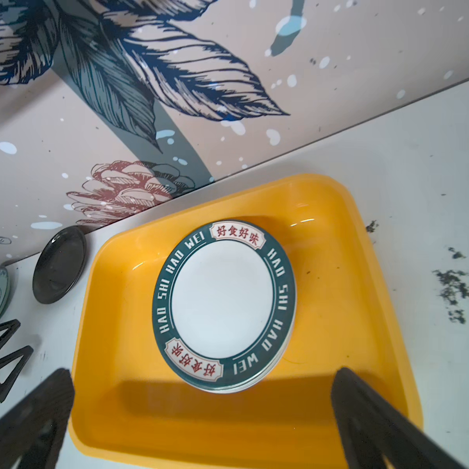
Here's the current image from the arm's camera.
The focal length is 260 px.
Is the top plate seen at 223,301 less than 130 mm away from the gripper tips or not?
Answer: No
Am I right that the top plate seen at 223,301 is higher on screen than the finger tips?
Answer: Yes
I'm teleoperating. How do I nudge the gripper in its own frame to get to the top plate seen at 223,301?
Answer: Right 28 mm, then down 127 mm, then forward 185 mm
